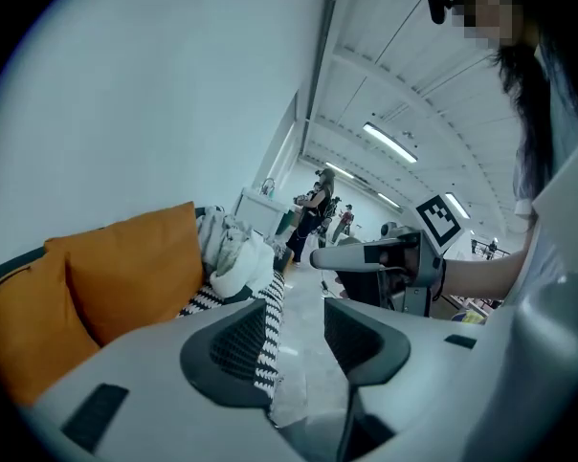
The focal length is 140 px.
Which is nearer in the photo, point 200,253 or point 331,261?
point 331,261

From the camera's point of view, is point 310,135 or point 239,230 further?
point 310,135

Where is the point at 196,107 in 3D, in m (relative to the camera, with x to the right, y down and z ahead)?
(-0.362, -0.478, 0.403)

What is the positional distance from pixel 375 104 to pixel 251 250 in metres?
2.808

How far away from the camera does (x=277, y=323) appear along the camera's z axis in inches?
25.51

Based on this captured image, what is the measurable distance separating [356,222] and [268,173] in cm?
361.1

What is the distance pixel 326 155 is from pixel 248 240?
15.594 feet

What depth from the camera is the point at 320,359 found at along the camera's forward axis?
33.58 inches

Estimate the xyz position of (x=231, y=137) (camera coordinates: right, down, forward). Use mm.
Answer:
(-353, -567, 754)

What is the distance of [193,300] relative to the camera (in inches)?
20.77

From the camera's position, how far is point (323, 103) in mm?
2276

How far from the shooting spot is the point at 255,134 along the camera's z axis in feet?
3.413

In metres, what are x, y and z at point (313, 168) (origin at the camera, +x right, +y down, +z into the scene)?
(0.862, -2.218, 4.863)

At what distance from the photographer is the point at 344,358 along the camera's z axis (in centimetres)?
8.3

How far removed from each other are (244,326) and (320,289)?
1.947m

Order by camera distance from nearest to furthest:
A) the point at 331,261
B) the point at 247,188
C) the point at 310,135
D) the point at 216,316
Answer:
1. the point at 216,316
2. the point at 331,261
3. the point at 247,188
4. the point at 310,135

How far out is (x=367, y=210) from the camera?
15.829 ft

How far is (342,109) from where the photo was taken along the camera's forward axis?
220.4 centimetres

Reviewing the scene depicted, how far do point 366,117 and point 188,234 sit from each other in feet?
10.515

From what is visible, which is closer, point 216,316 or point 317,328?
point 216,316

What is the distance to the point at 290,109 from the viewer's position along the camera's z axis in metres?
2.073

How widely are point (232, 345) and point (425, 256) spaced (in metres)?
0.188

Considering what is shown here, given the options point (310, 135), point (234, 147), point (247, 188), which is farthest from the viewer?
point (310, 135)
